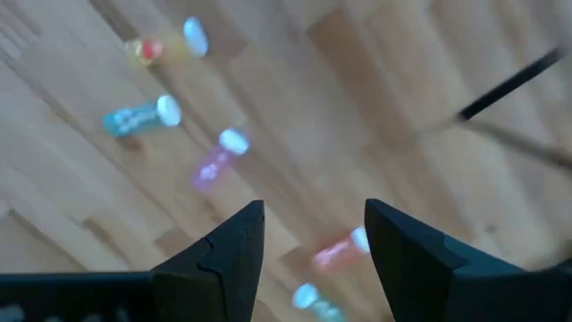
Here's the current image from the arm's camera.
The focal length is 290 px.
Operator: Quick check: width of the white cap @ (167, 106)?
Robot: 2 cm
Operator: dist the pink bottle @ (350, 249) to the white cap @ (167, 106)?
Robot: 25 cm
Operator: how long the white cap @ (167, 106) in real life
Robot: 3 cm
